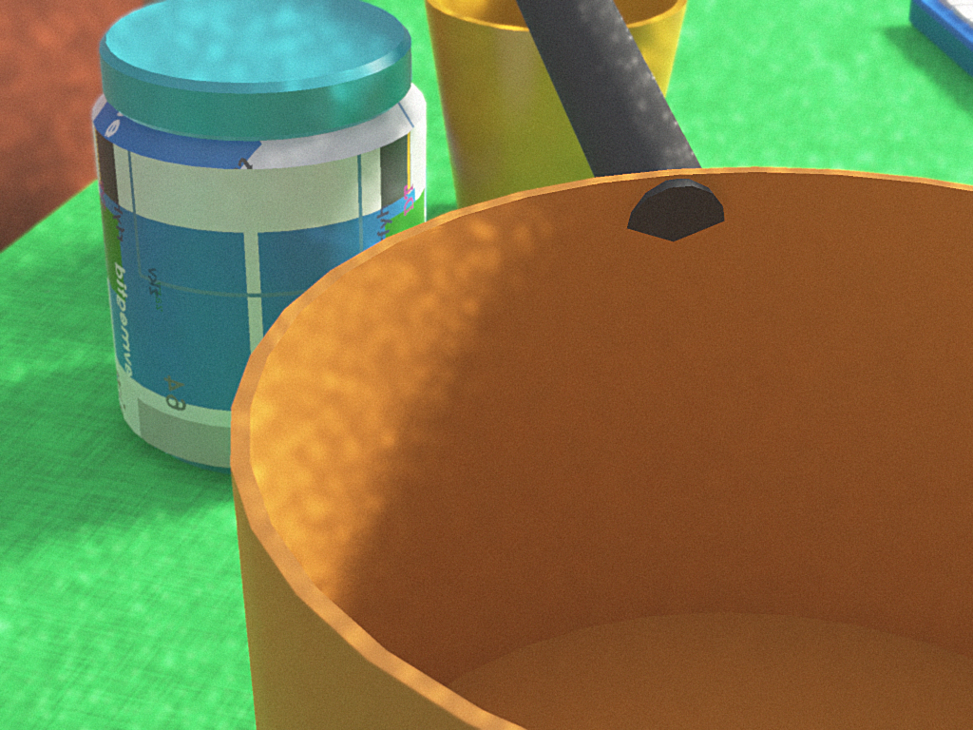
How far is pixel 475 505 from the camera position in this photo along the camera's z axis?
1.248ft

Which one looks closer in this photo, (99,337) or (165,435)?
(165,435)

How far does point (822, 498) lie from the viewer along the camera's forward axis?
403 mm

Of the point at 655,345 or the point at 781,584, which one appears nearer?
the point at 655,345

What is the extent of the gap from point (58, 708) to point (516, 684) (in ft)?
0.334

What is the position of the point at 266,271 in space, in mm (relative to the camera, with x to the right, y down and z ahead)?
(-55, -23, 442)

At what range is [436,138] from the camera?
69.6 centimetres

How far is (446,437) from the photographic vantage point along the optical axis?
36.6 cm

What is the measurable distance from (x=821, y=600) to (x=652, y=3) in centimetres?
25.9

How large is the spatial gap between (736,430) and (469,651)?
0.078m

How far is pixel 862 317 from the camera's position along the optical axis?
382 mm

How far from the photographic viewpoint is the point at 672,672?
40.0 centimetres

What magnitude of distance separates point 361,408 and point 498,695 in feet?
0.286

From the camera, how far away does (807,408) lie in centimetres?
39.4

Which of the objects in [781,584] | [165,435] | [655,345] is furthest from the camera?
[165,435]

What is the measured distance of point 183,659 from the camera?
1.339ft

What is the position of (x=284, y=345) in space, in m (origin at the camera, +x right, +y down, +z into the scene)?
(-0.035, -0.003, 0.304)

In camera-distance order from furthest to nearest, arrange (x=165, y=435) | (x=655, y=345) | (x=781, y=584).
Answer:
(x=165, y=435) → (x=781, y=584) → (x=655, y=345)

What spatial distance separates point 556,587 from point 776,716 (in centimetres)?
5.7

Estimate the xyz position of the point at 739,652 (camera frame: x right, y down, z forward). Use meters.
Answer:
(0.058, 0.066, 0.407)

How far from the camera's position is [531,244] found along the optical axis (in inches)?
14.23

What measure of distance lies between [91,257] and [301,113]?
0.630ft

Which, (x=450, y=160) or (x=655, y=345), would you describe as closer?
(x=655, y=345)
